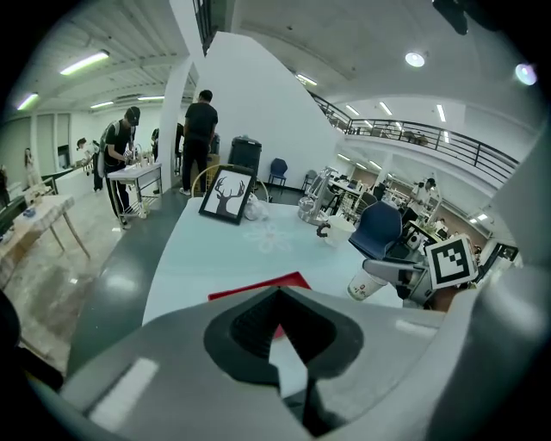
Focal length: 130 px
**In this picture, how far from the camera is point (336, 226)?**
41 cm.

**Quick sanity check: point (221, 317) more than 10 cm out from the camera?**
No.

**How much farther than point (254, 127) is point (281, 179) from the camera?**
78 cm.

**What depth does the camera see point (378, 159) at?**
356 cm.

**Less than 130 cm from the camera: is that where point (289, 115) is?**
No.

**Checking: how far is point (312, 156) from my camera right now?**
333 cm.

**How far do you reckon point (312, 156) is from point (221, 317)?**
391 cm.

